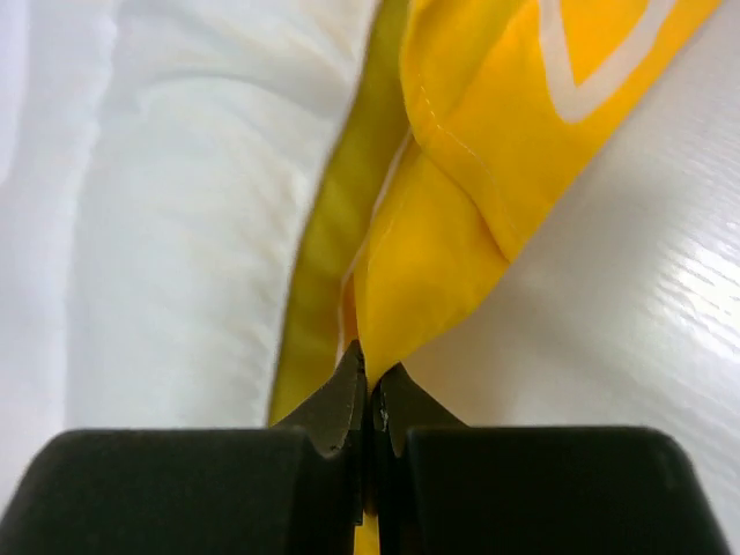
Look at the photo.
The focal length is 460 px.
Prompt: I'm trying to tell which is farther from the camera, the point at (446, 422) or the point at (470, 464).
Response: The point at (446, 422).

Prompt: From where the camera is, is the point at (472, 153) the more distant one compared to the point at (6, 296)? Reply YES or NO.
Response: NO.

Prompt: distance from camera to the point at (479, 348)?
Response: Roughly 7.3 in.

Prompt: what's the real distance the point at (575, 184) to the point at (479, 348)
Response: Roughly 2.9 in.

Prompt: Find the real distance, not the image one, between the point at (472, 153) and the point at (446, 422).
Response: Roughly 4.0 in.

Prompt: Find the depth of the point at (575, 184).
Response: Roughly 6.4 in.

